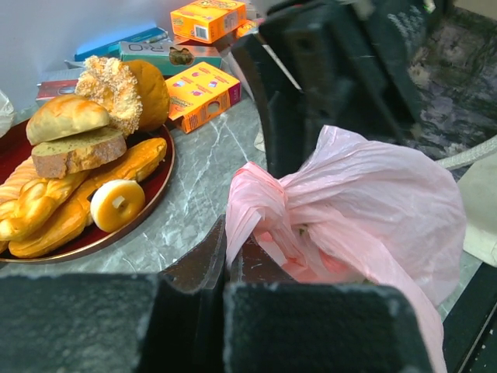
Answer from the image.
<question>The knot at pixel (264,203) sideways from the fingers: how far, in mm?</question>
<answer>To line the gripper up with the knot at pixel (264,203), it needs to move 12 millimeters to the right.</answer>
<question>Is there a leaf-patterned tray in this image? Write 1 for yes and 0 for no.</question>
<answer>0</answer>
